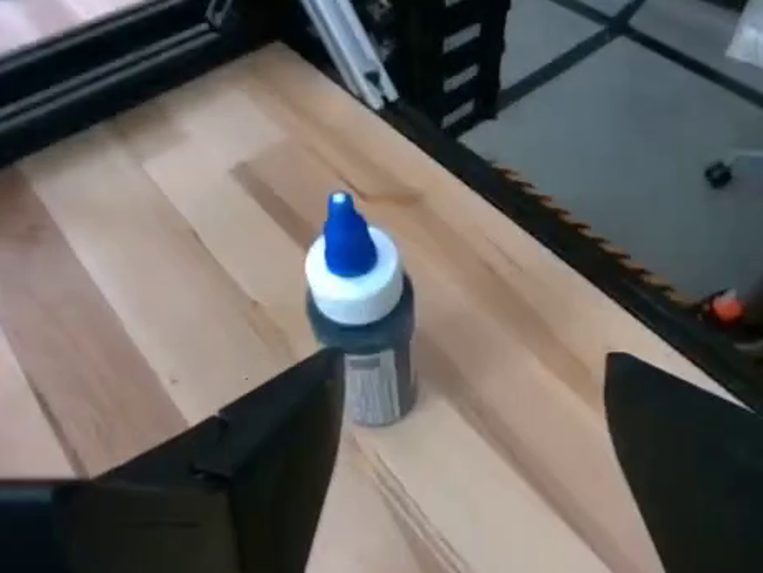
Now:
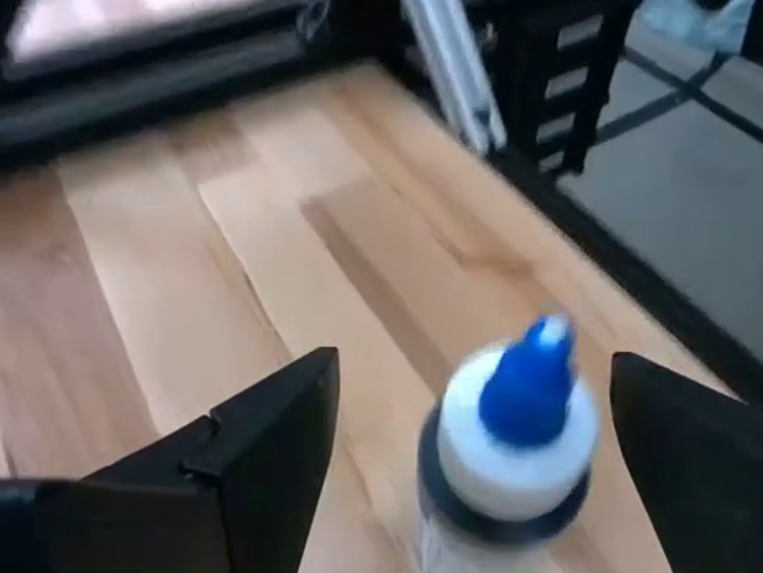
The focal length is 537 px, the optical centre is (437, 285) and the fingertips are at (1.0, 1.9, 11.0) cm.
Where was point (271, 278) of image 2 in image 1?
[215, 231]
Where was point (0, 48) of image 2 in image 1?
out of view
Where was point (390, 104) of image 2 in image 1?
[297, 78]
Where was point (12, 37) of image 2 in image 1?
out of view
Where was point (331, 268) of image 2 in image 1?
[262, 216]
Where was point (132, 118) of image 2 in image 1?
[81, 115]
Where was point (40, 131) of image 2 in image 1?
out of view
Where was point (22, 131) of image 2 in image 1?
out of view
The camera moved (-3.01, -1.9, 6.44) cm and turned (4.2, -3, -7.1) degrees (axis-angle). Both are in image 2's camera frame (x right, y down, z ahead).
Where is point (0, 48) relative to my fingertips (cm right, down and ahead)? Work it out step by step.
Match in image 1: out of view, so can't triangulate
Depth by eye ≈ 22.1 cm
Right of the camera ≈ -18.2 cm
Down from the camera ≈ -9.9 cm
Offset = (right, down, depth) - fingertips = (-18.2, -9.9, 22.1) - (1.0, 1.9, 11.0) = (-19.2, -11.8, 11.1) cm
Between the fingers? no
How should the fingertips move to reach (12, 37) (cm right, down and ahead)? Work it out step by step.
Match in image 1: out of view, so can't triangulate
Depth by eye ≈ 22.2 cm
Right of the camera ≈ -17.8 cm
Down from the camera ≈ -10.4 cm
Offset = (right, down, depth) - fingertips = (-17.8, -10.4, 22.2) - (1.0, 1.9, 11.0) = (-18.8, -12.3, 11.2) cm
Between the fingers? no
